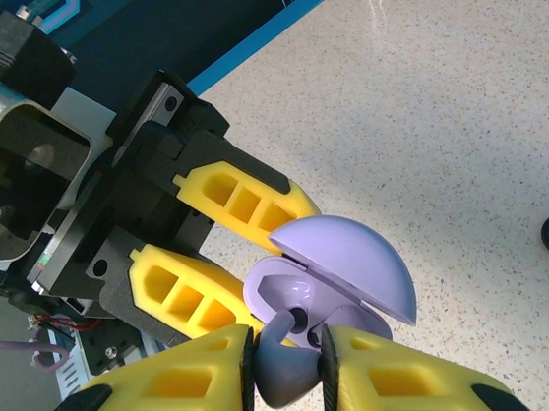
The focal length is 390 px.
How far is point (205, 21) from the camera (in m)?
0.716
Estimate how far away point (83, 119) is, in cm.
13.5
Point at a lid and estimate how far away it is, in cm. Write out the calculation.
Pixel: (341, 251)
Edges: (286, 224), (413, 289)
Span in pixels = √((413 − 286)² + (289 − 224)²) = 143 px
Actual span ≈ 3.8 cm
Distance = focal length × actual span / span in pixels = 390 × 3.8 / 143 = 10.4 cm
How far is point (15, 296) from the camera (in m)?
0.402
